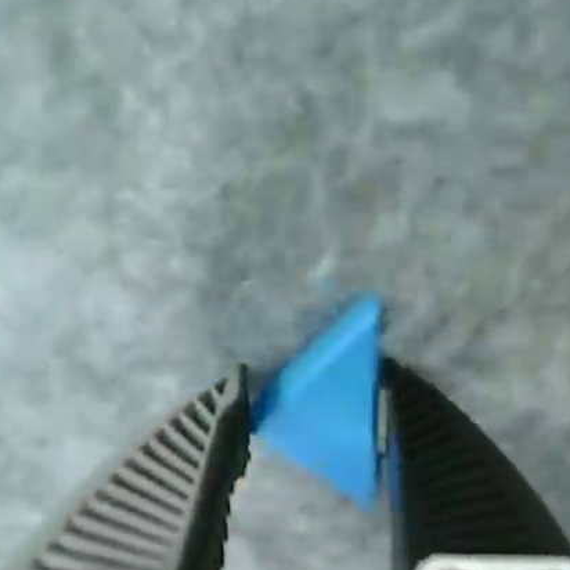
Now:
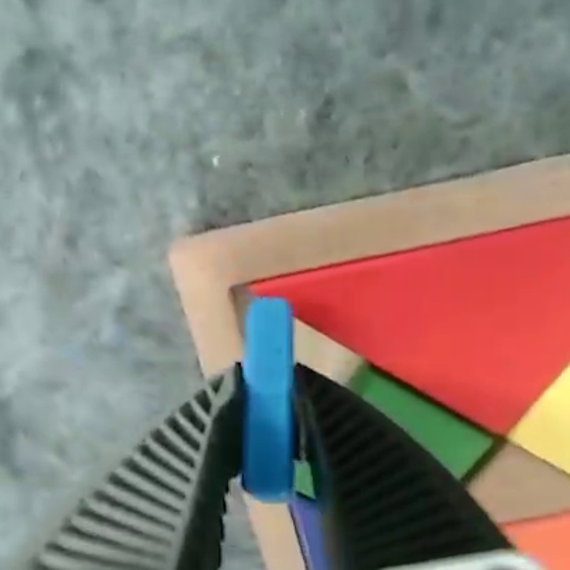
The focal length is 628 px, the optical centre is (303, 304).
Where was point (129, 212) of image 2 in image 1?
out of view
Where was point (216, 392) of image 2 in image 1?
on the gripper
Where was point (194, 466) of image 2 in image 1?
on the gripper
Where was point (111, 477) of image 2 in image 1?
on the gripper
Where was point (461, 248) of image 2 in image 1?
out of view
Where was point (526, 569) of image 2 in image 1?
on the gripper
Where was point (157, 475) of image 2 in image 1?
on the gripper
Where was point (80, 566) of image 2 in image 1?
on the gripper
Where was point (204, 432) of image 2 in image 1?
on the gripper
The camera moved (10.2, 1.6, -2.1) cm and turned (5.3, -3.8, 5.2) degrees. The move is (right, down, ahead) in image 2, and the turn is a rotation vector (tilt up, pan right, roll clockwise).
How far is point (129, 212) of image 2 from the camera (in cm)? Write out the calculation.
Match in image 1: out of view, so can't triangulate
Depth by eye ≈ 11.9 cm
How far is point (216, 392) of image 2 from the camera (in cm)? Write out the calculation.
Match in image 1: it moves with the camera, so can't triangulate
Depth by eye ≈ 11.3 cm
